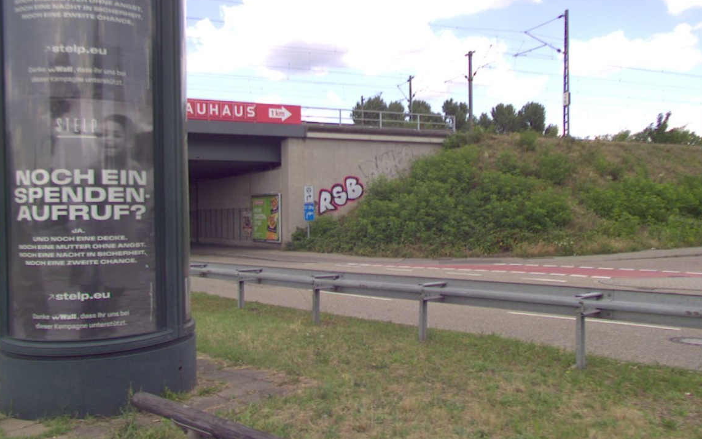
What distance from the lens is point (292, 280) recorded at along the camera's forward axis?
9190 millimetres

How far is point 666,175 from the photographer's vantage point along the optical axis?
132 ft

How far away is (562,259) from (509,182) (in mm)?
5423

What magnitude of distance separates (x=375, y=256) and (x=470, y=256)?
4.49 metres

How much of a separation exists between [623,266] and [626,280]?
4983mm

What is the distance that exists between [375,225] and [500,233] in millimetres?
5799

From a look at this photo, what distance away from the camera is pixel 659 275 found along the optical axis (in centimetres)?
1953

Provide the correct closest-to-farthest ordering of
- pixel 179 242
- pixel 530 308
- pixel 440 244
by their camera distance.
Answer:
pixel 179 242, pixel 530 308, pixel 440 244

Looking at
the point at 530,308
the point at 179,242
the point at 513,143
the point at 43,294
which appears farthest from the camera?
the point at 513,143

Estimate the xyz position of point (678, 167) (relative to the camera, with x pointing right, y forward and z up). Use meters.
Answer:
(22.57, 42.34, 3.51)

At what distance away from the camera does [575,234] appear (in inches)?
1122

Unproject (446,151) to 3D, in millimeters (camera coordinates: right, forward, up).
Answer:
(5824, 37088, 3983)

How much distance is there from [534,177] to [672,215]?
285 inches

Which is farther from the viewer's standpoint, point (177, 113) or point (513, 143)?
point (513, 143)

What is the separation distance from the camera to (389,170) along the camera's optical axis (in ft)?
119

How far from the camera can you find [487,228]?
28.7 meters

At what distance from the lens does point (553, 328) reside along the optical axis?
970cm

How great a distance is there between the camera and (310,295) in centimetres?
886

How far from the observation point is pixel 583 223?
2853 centimetres

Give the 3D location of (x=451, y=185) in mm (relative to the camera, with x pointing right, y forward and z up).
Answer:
(5104, 30933, 1688)

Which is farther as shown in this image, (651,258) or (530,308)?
(651,258)

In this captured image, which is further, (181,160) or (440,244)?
(440,244)

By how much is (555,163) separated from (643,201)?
4.79 m
